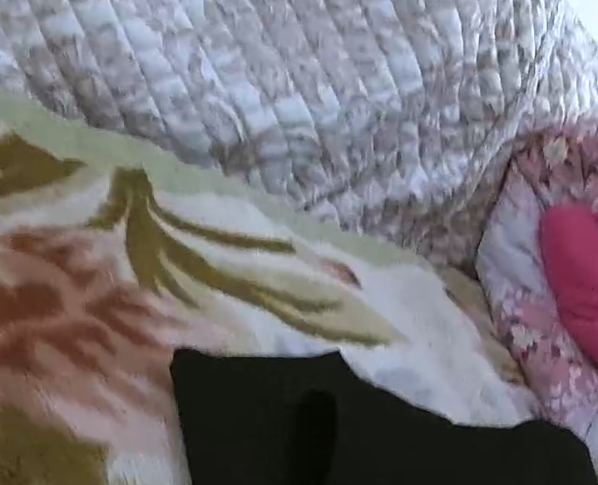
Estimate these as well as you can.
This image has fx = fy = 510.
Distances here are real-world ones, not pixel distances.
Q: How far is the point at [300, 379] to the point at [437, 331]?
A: 244 millimetres.
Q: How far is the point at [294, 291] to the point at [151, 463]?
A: 212 millimetres.
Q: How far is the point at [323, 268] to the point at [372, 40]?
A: 270 millimetres.
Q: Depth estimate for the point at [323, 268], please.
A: 441 millimetres.
